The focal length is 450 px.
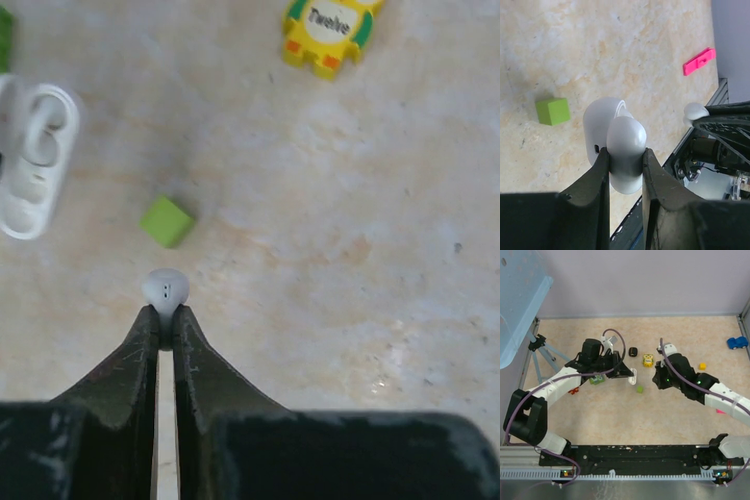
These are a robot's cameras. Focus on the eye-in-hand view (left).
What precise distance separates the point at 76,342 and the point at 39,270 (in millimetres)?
59

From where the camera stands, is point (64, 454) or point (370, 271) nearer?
point (64, 454)

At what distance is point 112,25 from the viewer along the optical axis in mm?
313

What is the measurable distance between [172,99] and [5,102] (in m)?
0.170

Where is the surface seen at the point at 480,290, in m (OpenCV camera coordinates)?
(0.135, 0.024, 0.289)

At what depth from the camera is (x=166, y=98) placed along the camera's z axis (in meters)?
0.308

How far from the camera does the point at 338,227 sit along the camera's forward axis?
0.296 meters

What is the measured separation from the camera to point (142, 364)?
9.1cm

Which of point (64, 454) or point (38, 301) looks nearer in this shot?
point (64, 454)

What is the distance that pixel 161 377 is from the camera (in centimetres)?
9.4

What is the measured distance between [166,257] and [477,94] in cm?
21.7

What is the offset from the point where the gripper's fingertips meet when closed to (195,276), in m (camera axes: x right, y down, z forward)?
(-0.011, -0.004, 0.156)

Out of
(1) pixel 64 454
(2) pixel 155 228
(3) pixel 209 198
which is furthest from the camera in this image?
(3) pixel 209 198

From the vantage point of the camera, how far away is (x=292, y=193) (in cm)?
29.9

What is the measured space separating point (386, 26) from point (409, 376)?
8.59 inches

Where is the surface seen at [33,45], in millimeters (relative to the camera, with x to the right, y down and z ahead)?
(-162, -154, 317)

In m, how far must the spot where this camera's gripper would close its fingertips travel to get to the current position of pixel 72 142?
0.081

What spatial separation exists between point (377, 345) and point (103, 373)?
0.768ft

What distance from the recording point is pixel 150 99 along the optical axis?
0.309 meters

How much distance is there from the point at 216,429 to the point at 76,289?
0.297 metres

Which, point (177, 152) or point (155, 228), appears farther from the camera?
point (177, 152)

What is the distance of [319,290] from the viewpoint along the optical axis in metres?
0.296

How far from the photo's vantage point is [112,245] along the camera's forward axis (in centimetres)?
30.7

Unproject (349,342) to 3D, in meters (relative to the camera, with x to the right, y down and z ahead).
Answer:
(0.061, 0.058, 0.293)

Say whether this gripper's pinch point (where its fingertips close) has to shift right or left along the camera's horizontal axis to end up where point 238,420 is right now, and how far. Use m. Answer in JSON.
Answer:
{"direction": "right", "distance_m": 0.026}

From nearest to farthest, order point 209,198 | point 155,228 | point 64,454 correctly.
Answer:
point 64,454, point 155,228, point 209,198

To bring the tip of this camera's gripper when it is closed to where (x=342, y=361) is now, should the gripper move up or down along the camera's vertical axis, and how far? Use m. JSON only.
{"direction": "down", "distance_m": 0.049}
